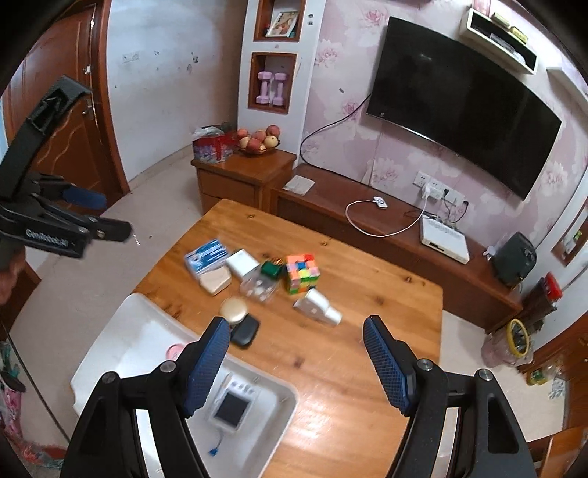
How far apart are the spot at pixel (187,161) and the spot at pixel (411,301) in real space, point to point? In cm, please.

Approximately 231.6 centimeters.

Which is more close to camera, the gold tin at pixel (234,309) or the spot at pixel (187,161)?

The gold tin at pixel (234,309) sits closer.

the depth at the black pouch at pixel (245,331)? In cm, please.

Looks like 35.7 centimeters.

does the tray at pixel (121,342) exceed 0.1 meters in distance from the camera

yes

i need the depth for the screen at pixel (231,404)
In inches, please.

I'd estimate 10.8 inches.

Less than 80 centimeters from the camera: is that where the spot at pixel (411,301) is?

yes

